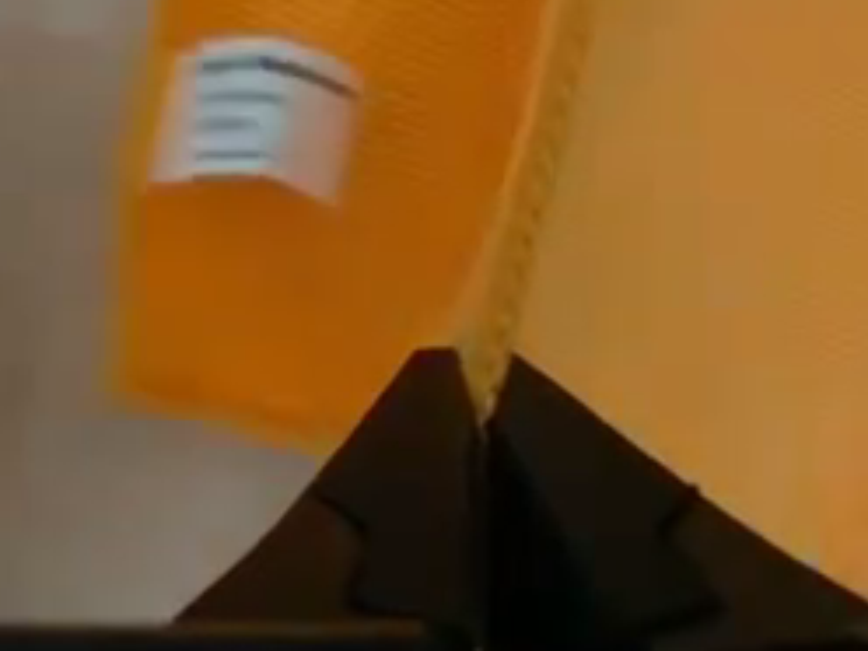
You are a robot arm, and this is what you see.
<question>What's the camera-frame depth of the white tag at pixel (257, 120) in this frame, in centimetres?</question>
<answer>about 16 centimetres</answer>
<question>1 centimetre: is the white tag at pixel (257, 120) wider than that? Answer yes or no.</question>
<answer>yes</answer>
